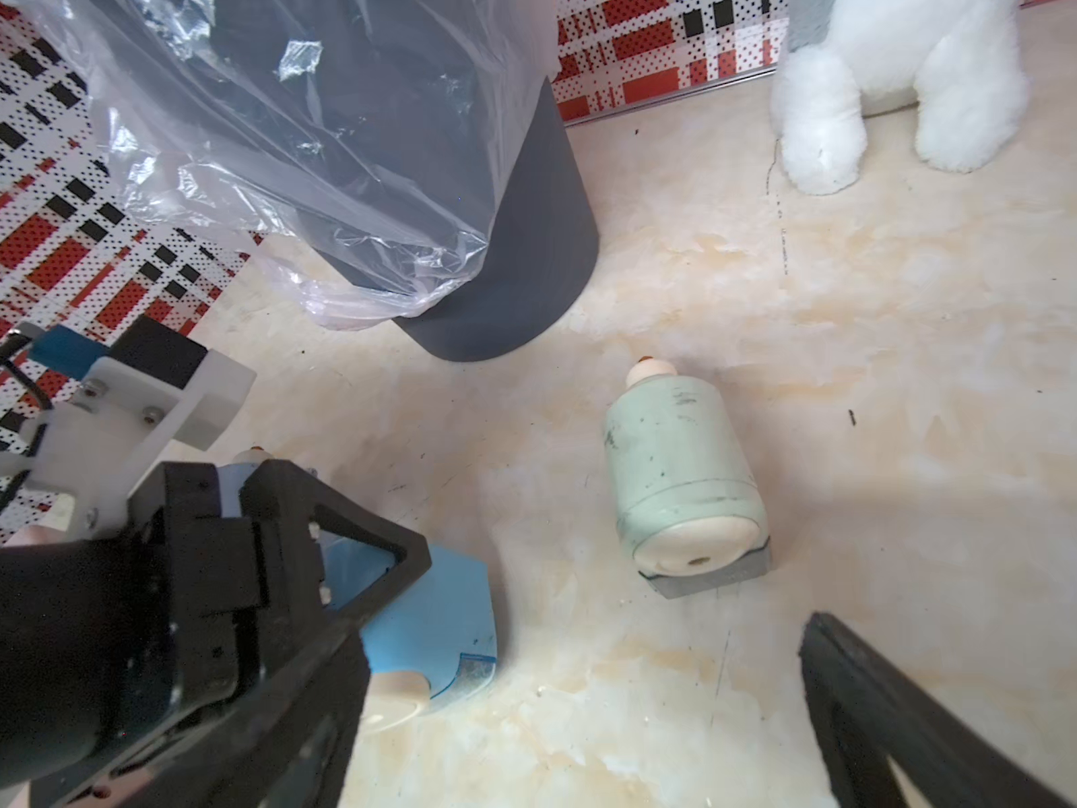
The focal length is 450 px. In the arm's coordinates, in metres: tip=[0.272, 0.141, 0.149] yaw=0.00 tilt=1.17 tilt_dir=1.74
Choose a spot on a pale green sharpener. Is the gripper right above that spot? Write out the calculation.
Pale green sharpener: at (686, 482)
Spot straight below the gripper: (699, 725)
Offset right in the image ≈ 0.021 m (measured parallel to the ground, though from here the point appears left of the landing spot)
Offset up in the image ≈ 0.058 m
Image right, in the arm's axes = (cos(yaw), sin(yaw)) = (cos(0.00), sin(0.00)) = (1.000, 0.000)
Image up, in the arm's axes = (-sin(yaw), cos(yaw)) = (0.000, 1.000)
Move = offset right × image right + offset up × image up = 0.021 × (1.000, 0.000) + 0.058 × (0.000, 1.000) = (0.021, 0.058) m
Goal = tip + move = (0.272, 0.141) + (0.021, 0.058) = (0.293, 0.199) m
Distance to move = √(0.021² + 0.058²) = 0.062 m
Lined up (within 0.02 m)? 0.062 ≥ 0.02, so no
